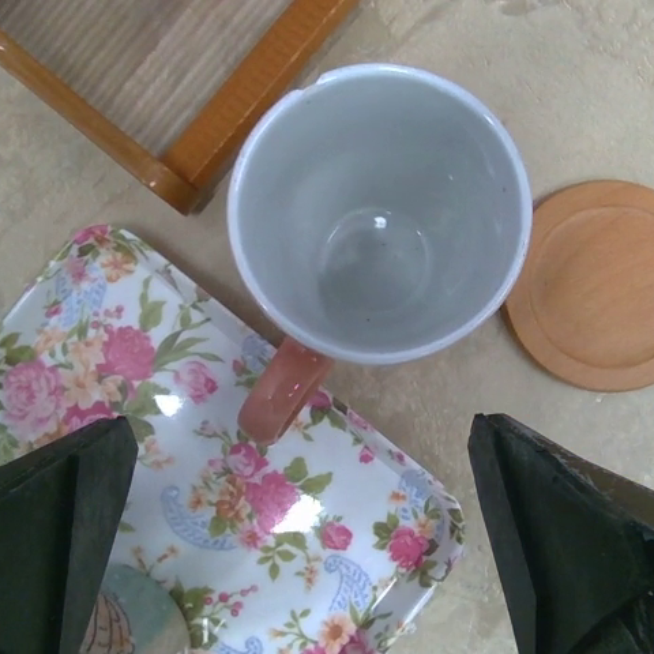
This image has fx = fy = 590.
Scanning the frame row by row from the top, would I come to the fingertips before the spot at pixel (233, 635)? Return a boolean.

True.

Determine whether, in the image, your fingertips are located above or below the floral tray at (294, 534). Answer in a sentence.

The fingertips appear above the floral tray at (294, 534) in the image.

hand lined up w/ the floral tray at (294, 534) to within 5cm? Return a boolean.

false

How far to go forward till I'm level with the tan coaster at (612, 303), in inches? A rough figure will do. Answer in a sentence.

The gripper's remaining advance to be level with the tan coaster at (612, 303) is 4in.

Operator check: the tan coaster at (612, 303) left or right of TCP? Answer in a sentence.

To reach the tan coaster at (612, 303), the hand has to go right.

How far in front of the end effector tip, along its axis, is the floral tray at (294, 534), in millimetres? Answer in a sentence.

In the pointing direction, the distance still to close between the jaws and the floral tray at (294, 534) is 25mm.

